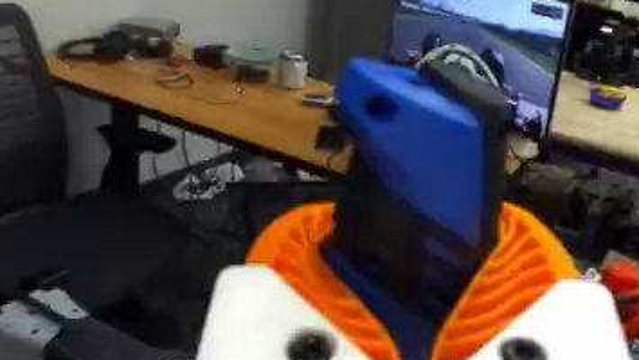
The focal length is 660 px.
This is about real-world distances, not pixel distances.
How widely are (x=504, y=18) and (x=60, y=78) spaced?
1.241m

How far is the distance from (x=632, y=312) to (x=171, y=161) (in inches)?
84.64

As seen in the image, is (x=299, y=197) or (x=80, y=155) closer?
(x=299, y=197)

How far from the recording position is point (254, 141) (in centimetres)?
167.0

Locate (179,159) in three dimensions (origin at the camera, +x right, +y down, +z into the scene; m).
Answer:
(-0.594, -0.091, 2.913)

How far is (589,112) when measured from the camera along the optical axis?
2324mm

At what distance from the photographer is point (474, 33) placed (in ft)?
4.927

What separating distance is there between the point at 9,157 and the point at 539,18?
4.477 ft

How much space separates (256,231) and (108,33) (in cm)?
140.7

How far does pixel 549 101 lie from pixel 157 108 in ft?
3.300

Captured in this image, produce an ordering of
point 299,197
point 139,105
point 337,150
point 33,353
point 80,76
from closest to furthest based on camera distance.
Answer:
point 33,353, point 299,197, point 337,150, point 139,105, point 80,76

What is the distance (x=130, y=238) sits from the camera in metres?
1.727

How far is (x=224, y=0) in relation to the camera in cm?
278.1

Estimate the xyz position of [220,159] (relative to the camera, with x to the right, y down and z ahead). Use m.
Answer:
(-0.439, -0.095, 3.040)

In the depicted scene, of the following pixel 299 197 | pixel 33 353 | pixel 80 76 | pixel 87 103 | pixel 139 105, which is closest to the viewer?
pixel 33 353

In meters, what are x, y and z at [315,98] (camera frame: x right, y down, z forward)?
(-0.008, -0.244, 1.962)

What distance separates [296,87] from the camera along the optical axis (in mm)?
2048

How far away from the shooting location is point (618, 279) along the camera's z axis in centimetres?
117.6

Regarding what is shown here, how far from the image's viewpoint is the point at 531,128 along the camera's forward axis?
4.651 ft

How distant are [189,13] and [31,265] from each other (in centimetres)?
136.7

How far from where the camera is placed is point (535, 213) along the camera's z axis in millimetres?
2774

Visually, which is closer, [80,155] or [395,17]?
[395,17]

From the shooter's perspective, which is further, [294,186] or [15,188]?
[15,188]
